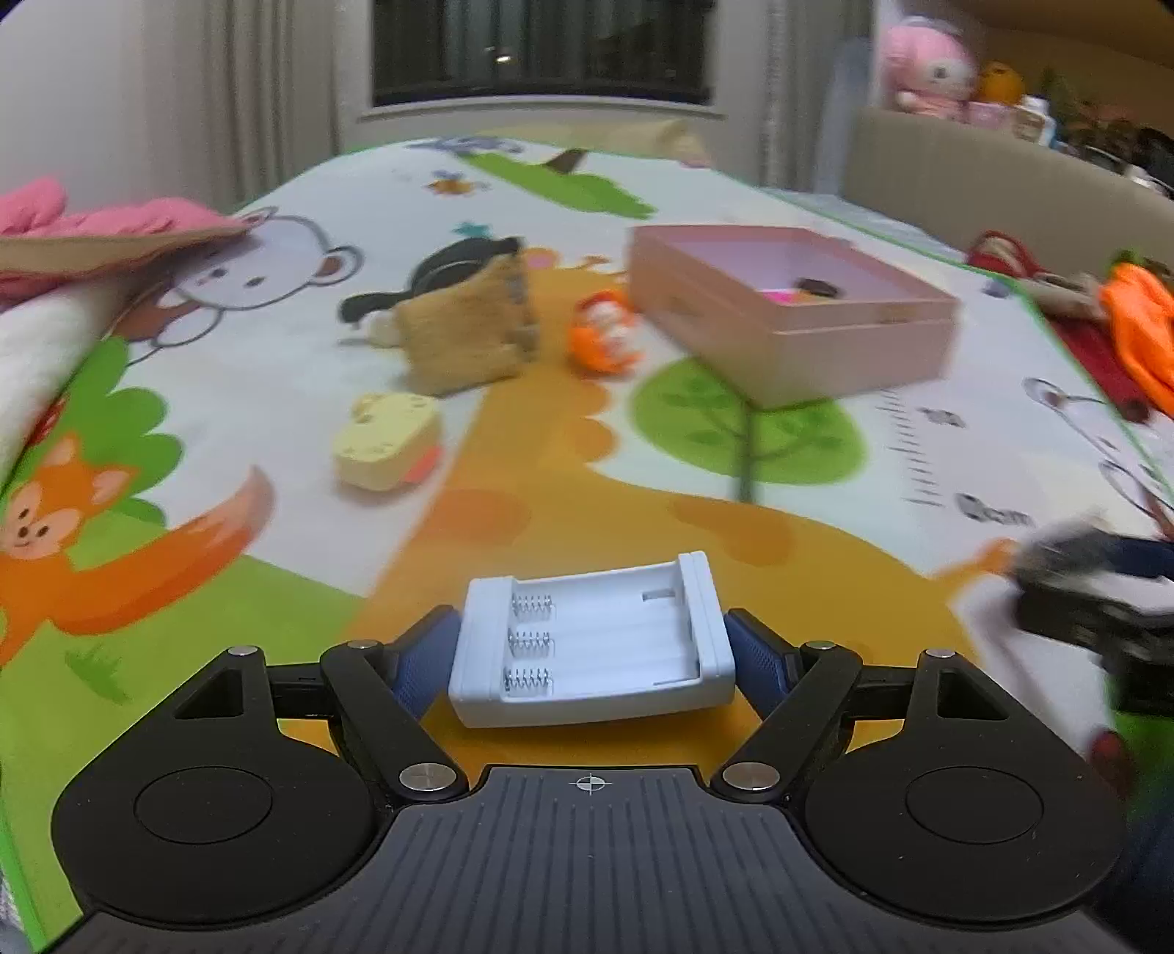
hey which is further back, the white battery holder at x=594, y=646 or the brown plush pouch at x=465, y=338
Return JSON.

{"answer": "brown plush pouch"}

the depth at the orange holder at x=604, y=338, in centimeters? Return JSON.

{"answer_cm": 32}

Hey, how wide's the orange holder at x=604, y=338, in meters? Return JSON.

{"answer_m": 0.04}

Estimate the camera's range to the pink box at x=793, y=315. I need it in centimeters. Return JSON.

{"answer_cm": 28}

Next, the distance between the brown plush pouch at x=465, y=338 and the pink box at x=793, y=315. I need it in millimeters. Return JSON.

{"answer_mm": 188}

